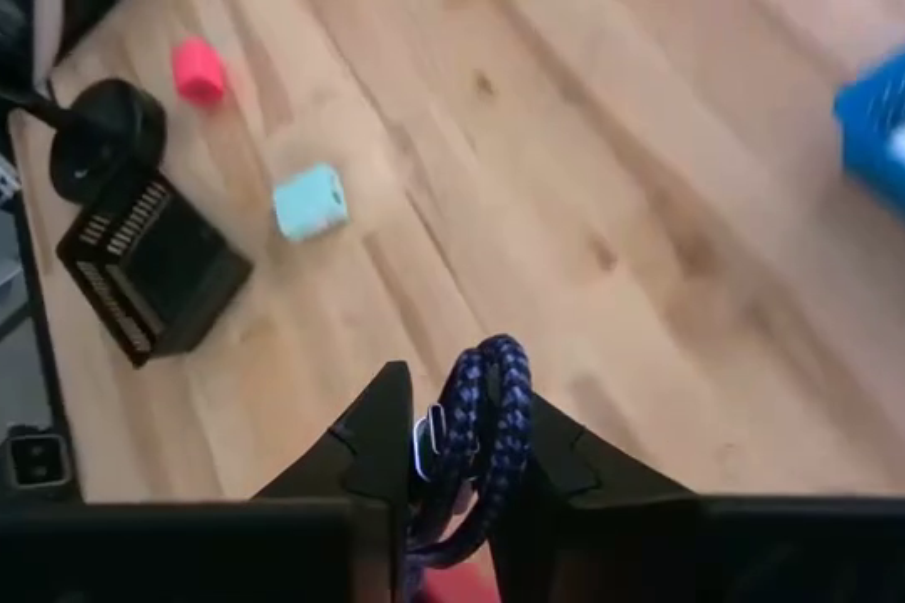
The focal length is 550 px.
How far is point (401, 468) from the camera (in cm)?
7.2
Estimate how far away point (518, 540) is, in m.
0.07
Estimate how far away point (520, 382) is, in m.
0.08
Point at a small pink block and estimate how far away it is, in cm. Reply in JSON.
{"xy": [196, 61], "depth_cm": 44.6}
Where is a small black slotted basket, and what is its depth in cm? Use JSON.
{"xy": [160, 273], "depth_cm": 45.6}
